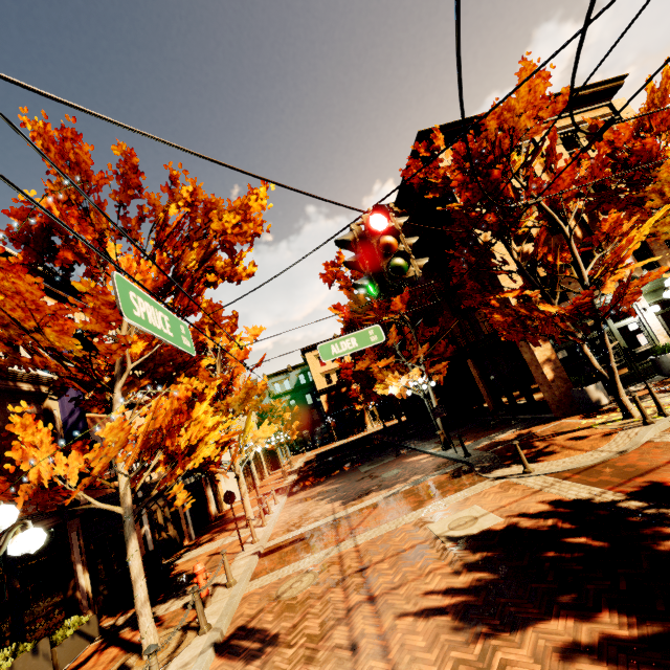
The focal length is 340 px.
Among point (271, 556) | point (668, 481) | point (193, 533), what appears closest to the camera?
point (668, 481)

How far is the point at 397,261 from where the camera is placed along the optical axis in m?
3.65

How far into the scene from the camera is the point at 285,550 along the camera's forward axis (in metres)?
10.4

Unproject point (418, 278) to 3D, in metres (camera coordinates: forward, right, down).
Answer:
(3.81, 0.95, -0.64)

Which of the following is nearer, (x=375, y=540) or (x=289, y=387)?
(x=375, y=540)

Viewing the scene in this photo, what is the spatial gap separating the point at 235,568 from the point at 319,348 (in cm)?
726

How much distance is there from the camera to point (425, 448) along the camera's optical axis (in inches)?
687

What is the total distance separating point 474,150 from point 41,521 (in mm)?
16665

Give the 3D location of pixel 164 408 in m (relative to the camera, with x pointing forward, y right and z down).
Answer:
(7.04, -3.57, 1.55)

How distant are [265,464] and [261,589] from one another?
30.0 metres

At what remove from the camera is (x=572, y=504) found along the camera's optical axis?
6668 mm

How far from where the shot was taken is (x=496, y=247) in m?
14.7

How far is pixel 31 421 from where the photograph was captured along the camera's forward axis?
6.08 meters

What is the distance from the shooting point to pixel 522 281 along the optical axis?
14641mm

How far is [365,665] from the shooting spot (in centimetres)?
452

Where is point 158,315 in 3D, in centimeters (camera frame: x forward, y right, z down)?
(363, -191, -21)

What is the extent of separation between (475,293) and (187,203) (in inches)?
378

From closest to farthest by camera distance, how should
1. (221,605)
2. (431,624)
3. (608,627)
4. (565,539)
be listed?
(608,627)
(431,624)
(565,539)
(221,605)

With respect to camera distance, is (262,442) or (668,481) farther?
(262,442)

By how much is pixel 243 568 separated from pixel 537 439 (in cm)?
1031

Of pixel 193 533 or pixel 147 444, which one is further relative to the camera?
pixel 193 533

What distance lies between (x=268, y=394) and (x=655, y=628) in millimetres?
51288

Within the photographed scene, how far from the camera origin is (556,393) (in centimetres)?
1326
